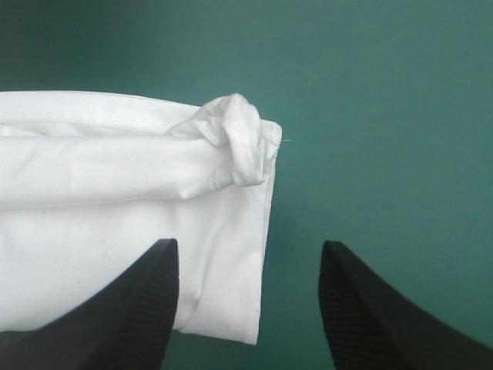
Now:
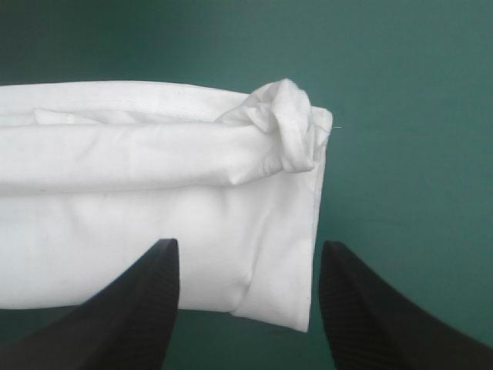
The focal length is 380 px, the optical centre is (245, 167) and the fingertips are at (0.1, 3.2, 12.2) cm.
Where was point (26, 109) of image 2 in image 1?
out of view
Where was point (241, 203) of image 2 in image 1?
[191, 217]
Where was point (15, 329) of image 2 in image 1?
out of view
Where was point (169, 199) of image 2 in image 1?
[115, 215]
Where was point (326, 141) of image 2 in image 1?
[276, 154]
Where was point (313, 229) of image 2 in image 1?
[263, 241]
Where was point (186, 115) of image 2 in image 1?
[134, 127]
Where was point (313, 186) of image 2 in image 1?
[263, 198]
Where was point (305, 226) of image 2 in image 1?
[255, 238]
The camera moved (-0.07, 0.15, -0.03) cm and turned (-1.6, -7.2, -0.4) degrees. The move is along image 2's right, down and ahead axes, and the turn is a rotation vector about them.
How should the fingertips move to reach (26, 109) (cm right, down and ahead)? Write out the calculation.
Match in image 1: out of view, so can't triangulate
Depth by eye ≈ 27.7 cm
Right of the camera ≈ -15.8 cm
Down from the camera ≈ -4.2 cm
Offset = (right, down, depth) − fingertips = (-15.8, -4.2, 27.7) − (0.1, 3.2, 12.2) = (-15.9, -7.4, 15.5) cm
Would closing now pinch that exact spot? no
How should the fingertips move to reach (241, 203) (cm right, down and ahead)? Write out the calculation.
Match in image 1: (191, 217)
Lens distortion: small
Corrected for the turn = (191, 217) rotated by (1.6, 7.2, 0.4) degrees = (239, 206)
Disparity in y = 206 − 203 = 3 px, too small to triangulate
Depth by eye ≈ 24.0 cm
Right of the camera = (x − centre x) × depth / focal length = (241 − 245) × 24.0 / 380 = -0.3 cm
Down from the camera = (y − centre y) × depth / focal length = (203 − 167) × 24.0 / 380 = 2.3 cm
Offset = (right, down, depth) − fingertips = (-0.3, 2.3, 24.0) − (0.1, 3.2, 12.2) = (-0.4, -0.9, 11.8) cm
Would closing now pinch that exact spot? no
